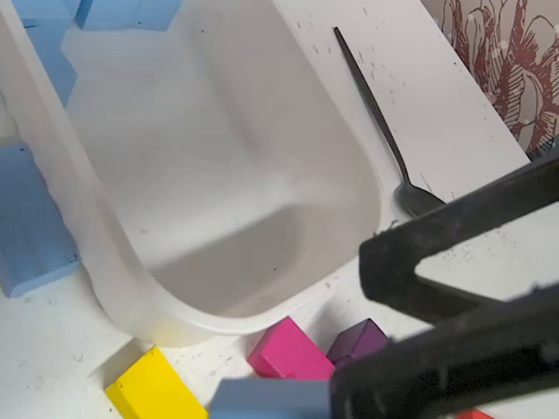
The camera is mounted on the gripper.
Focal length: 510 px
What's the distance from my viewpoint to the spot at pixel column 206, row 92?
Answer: 0.337 m.
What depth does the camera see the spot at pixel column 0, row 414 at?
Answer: 0.202 m.
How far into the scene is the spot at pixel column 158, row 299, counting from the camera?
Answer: 0.189 m.
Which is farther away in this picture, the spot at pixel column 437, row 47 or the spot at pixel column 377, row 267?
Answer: The spot at pixel column 437, row 47.
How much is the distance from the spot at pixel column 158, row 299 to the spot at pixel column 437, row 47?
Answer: 0.501 m.
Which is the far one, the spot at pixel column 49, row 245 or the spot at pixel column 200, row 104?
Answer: The spot at pixel column 200, row 104.
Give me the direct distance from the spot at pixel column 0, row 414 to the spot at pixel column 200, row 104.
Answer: 0.195 m.
